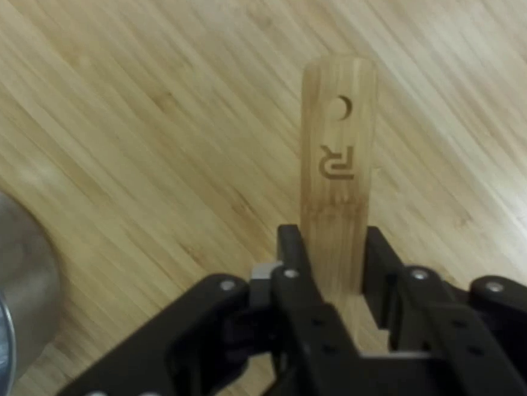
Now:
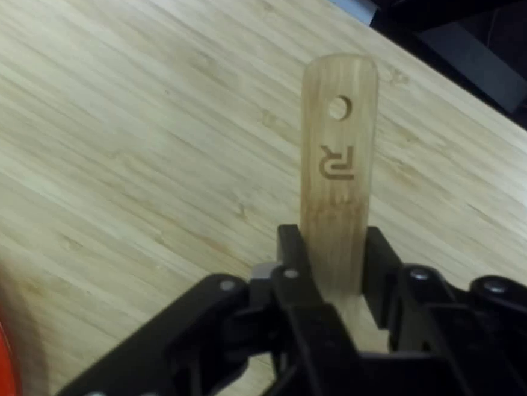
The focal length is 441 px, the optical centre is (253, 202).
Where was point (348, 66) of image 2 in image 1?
moved
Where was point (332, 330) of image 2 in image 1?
on the gripper
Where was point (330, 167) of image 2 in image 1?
moved
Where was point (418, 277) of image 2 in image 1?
on the gripper
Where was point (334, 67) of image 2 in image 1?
moved
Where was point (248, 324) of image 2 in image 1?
on the gripper
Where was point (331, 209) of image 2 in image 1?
moved
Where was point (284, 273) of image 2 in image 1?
on the gripper
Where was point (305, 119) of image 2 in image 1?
moved
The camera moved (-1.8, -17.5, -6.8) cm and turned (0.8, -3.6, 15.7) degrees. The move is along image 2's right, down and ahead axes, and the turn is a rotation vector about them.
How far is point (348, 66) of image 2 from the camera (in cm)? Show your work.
Same point in image 1: it moved, so can't triangulate
Depth ≈ 13.7 cm
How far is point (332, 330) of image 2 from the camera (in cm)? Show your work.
Same point in image 1: it moves with the camera, so can't triangulate
Depth ≈ 9.4 cm
